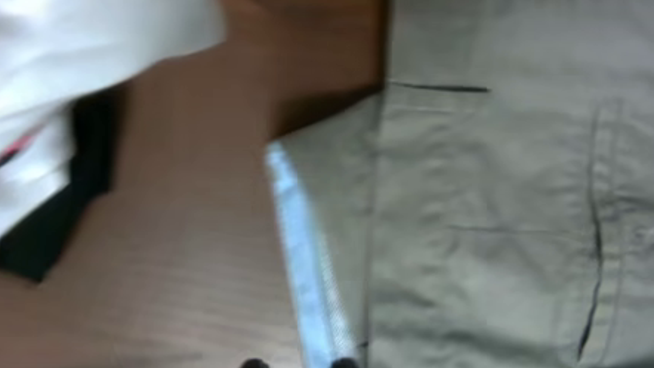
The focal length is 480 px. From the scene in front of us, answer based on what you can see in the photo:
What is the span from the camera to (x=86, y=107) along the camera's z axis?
221mm

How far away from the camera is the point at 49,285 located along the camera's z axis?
0.797 feet

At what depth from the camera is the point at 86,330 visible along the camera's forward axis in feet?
0.81

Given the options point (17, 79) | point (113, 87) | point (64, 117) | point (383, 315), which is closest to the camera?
point (17, 79)

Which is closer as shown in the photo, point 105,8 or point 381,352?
point 105,8

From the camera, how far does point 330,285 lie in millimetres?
255

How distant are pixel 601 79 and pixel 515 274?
0.362 feet

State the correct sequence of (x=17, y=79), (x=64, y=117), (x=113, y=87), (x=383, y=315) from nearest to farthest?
(x=17, y=79) → (x=64, y=117) → (x=113, y=87) → (x=383, y=315)

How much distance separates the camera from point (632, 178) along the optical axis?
0.26m

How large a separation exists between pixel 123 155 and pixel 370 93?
130 millimetres

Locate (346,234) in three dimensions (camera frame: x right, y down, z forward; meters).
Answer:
(0.010, 0.027, 0.254)

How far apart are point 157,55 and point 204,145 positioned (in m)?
0.12

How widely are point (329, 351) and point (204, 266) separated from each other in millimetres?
81

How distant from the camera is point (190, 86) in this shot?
241mm

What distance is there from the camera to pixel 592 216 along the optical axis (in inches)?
10.41

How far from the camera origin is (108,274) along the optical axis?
245 mm

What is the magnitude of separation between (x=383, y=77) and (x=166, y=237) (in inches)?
5.47

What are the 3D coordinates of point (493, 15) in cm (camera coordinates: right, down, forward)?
(8.3, -8.4, 25.1)

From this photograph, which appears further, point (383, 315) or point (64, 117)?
point (383, 315)

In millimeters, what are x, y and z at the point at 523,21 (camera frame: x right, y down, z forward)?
(98, -82, 252)

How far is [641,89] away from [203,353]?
0.27 m

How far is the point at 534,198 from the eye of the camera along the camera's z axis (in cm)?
26.1
